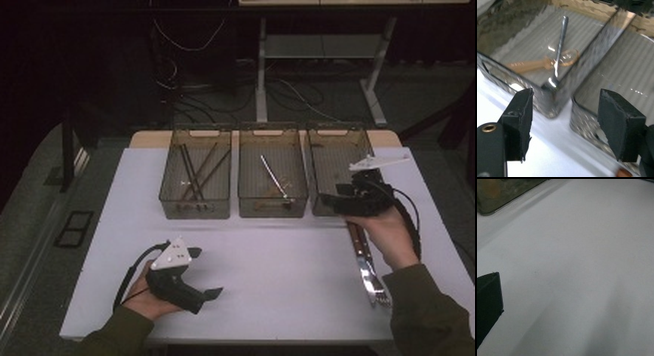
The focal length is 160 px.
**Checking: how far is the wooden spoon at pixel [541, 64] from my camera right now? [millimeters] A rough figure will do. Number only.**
266

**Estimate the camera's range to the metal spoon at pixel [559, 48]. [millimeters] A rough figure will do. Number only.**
300

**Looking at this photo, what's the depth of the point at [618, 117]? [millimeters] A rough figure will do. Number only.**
79

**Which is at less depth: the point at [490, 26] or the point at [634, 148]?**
point at [634, 148]

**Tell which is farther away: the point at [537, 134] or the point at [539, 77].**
point at [539, 77]

